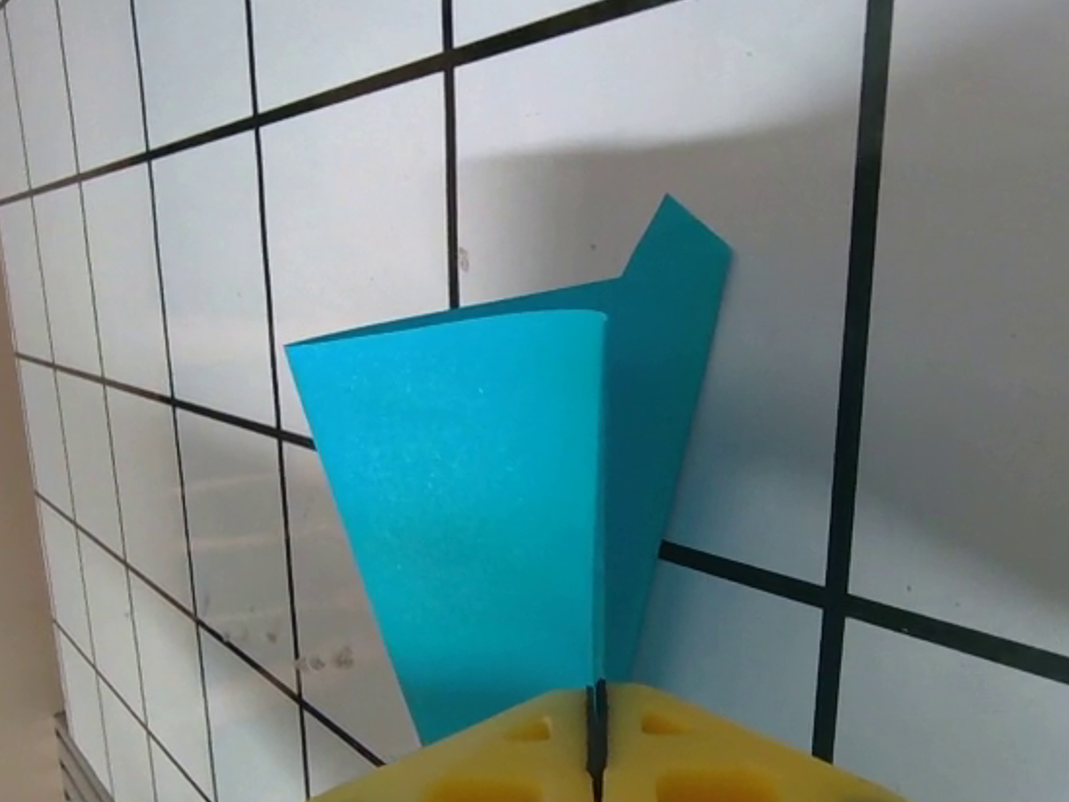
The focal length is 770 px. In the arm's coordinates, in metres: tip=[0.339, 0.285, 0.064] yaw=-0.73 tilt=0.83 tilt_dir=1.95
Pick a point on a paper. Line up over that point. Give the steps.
Paper: pixel (487, 499)
Going straight down, the gripper lands at: (811, 617)
Gap right in the image ≈ -0.036 m
Gap up in the image ≈ 0.022 m
Image right, in the arm's axes = (cos(yaw), sin(yaw)) = (cos(-0.73), sin(-0.73)) = (0.745, -0.667)
Image up, in the arm's axes = (-sin(yaw), cos(yaw)) = (0.667, 0.745)
Move = gap right * image right + gap up * image up = -0.036 * (0.745, -0.667) + 0.022 * (0.667, 0.745) = (-0.012, 0.040) m
New position = tip + move = (0.339, 0.285) + (-0.012, 0.040) = (0.327, 0.325) m
Distance to move = sqrt((-0.012)^2 + 0.040^2) = 0.042 m
Lined up already (within 0.02 m)? 0.042 >= 0.02, so no
